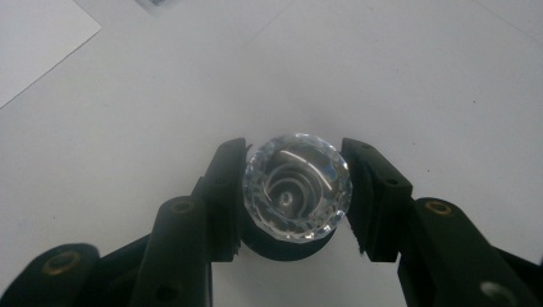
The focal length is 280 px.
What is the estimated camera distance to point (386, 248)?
80 mm

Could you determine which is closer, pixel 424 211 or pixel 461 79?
pixel 424 211

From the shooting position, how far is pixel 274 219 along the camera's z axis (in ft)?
0.278

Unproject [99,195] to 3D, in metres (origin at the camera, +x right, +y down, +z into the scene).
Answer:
(-0.094, 0.023, 0.151)

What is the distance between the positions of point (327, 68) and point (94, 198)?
0.511ft

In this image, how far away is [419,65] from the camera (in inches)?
7.06

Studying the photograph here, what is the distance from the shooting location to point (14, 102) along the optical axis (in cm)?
16.3

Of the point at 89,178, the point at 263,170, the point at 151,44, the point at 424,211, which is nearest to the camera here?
the point at 424,211

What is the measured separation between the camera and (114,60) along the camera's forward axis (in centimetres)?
17.2

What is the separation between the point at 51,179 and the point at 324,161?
15.2cm

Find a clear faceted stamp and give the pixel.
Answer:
(296, 195)

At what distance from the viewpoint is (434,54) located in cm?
18.2

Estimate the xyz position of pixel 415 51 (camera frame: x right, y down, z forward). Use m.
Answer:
(0.095, -0.067, 0.182)

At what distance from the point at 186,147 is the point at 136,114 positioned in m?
0.037

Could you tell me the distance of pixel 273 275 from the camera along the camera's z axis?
145mm

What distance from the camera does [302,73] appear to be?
0.175 m

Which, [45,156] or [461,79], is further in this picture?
[461,79]

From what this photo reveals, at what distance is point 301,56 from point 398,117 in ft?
0.233
